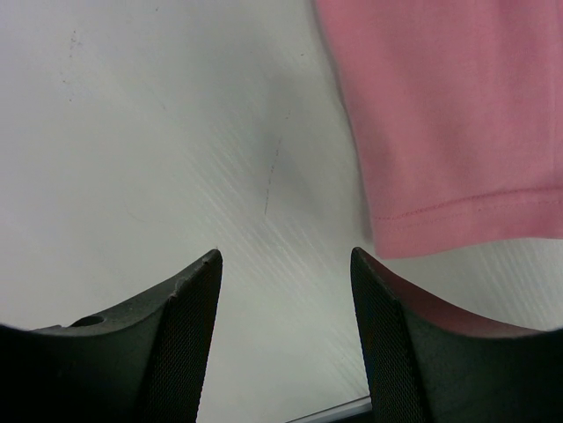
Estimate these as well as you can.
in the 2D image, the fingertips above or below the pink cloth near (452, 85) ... below
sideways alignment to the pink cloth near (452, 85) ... right 3 inches
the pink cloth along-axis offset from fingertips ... 2 inches
